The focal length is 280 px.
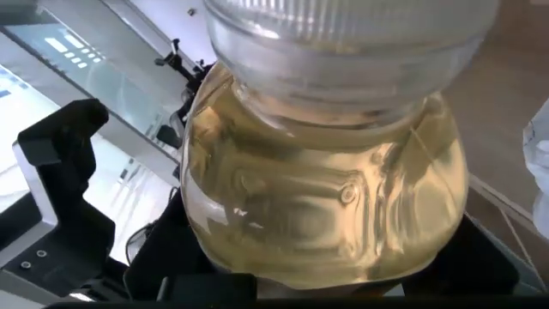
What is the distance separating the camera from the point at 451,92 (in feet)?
2.339
